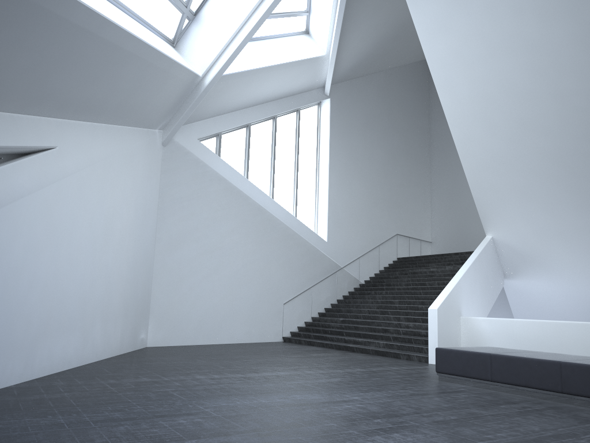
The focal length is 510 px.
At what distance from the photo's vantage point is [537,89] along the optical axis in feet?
37.3

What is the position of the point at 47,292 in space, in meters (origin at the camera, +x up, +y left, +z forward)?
(-1.11, 3.87, 7.99)

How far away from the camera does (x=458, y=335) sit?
13166 millimetres

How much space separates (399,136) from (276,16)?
1105cm

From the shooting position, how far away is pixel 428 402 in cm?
685

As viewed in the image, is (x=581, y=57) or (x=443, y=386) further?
(x=581, y=57)

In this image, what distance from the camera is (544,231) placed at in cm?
1486

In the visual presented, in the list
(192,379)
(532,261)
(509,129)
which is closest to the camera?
(192,379)

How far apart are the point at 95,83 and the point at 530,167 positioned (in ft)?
34.9

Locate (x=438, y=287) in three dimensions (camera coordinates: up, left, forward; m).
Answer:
(-2.20, -4.78, 17.05)

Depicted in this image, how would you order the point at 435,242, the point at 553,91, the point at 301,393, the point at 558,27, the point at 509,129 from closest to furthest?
the point at 301,393
the point at 558,27
the point at 553,91
the point at 509,129
the point at 435,242

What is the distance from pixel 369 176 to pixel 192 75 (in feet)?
37.9

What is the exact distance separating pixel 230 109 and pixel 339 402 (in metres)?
11.8

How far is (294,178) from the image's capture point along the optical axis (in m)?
19.5

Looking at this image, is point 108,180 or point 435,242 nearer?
point 108,180

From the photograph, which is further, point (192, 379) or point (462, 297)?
point (462, 297)

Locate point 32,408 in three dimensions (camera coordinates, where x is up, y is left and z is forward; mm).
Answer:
(-2059, 2890, 5627)

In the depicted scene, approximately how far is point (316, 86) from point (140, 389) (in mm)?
15069

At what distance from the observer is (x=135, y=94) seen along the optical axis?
10.5 meters

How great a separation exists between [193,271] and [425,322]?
6840 millimetres

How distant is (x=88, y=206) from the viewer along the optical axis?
946 centimetres

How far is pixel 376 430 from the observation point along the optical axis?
516 cm

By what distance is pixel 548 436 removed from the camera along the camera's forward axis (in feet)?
16.9
